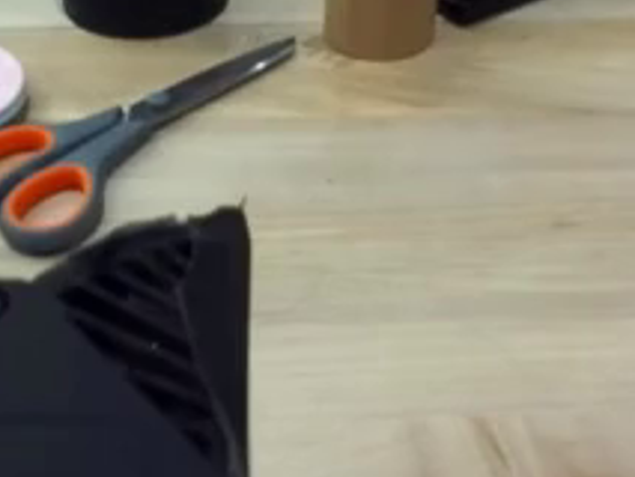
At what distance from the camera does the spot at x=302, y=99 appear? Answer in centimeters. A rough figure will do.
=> roughly 53 cm
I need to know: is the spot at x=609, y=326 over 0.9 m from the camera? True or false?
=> false
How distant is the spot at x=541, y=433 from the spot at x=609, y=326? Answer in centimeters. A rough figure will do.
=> roughly 6 cm
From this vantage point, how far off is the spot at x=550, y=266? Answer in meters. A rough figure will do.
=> roughly 0.44 m
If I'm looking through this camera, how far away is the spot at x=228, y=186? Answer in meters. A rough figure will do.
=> roughly 0.47 m
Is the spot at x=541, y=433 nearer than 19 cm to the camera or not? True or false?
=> false
